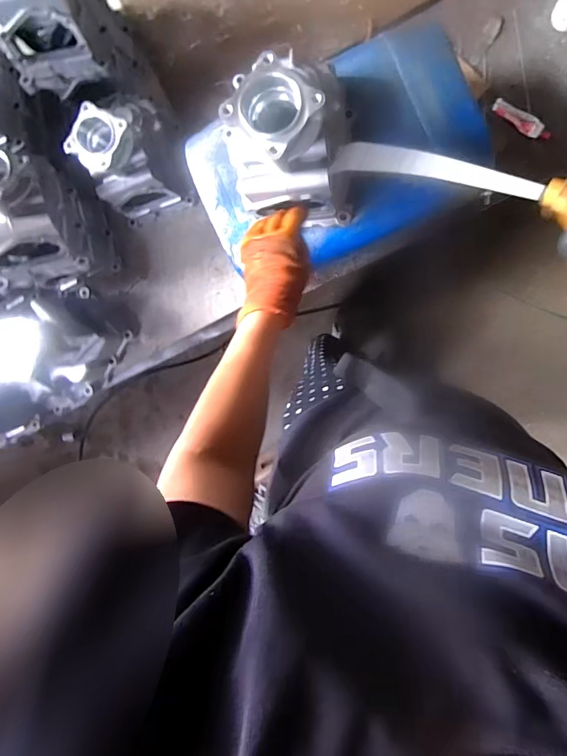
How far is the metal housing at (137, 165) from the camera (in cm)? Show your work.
Opposite edges: (106, 98), (144, 216)
True size ~ 23.6 cm
Size in pixels = sqrt((144 - 106)**2 + (216 - 98)**2) = 124 px
Focal length ~ 430 px
Distance = focal length * true size / size in pixels = 430 * 23.6 / 124 = 81.8 cm
